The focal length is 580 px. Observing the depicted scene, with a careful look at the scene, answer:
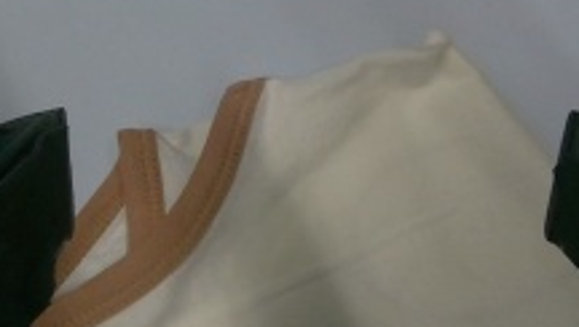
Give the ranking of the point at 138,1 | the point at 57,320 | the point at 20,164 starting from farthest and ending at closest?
1. the point at 138,1
2. the point at 57,320
3. the point at 20,164

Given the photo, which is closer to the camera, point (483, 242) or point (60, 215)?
point (60, 215)

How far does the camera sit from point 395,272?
172 mm

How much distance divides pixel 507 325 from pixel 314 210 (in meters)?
0.061

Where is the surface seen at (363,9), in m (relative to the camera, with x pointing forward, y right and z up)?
(0.213, 0.027, 0.057)

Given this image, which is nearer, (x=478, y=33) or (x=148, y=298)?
(x=148, y=298)

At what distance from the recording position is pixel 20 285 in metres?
0.074

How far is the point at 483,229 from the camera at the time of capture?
177 mm

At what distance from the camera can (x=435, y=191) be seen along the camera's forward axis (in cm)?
18.2

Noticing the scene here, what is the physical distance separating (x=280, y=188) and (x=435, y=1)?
0.305 ft

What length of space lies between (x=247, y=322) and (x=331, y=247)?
0.105 feet

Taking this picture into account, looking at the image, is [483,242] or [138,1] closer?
[483,242]

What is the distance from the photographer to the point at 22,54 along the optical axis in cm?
21.2

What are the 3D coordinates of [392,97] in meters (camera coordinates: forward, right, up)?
(0.197, 0.034, 0.022)

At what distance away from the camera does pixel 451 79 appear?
0.199 meters

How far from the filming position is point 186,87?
0.664 ft

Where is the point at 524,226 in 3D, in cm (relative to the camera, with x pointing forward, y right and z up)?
(17.7, 6.8, -1.8)

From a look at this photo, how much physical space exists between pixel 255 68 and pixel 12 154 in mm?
135

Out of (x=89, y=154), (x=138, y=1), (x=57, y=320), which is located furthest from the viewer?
(x=138, y=1)

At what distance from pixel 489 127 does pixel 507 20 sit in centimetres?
4.5

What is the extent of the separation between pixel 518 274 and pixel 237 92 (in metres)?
0.100

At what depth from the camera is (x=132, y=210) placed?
0.182 meters

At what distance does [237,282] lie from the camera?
17.2 centimetres
